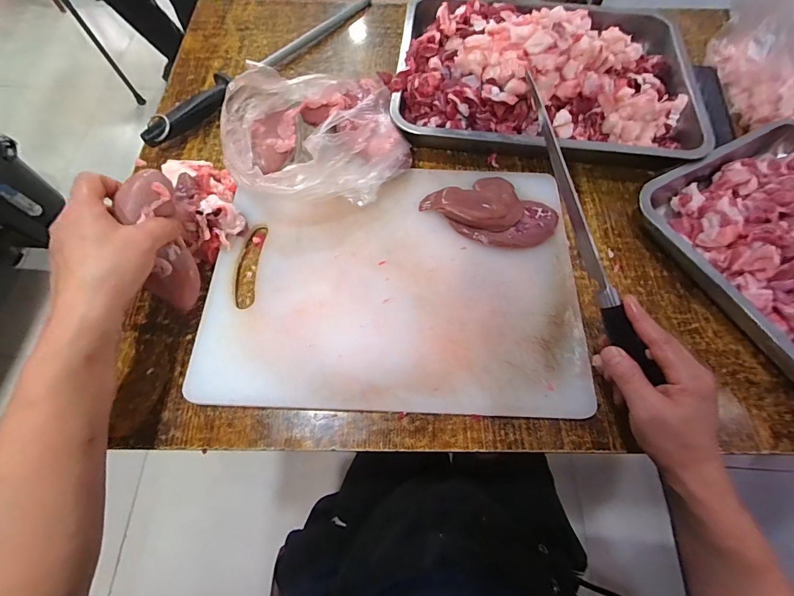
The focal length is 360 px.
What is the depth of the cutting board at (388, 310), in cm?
39.1
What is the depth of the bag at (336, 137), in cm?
42.4
